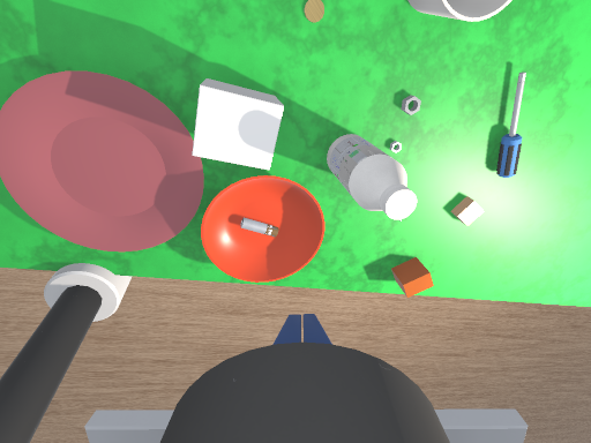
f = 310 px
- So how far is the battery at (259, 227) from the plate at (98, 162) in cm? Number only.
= 20.0
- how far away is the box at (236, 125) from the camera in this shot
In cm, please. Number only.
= 28.4
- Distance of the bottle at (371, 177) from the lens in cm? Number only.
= 29.4
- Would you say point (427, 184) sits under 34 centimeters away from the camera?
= No
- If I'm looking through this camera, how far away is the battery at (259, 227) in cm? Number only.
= 40.9
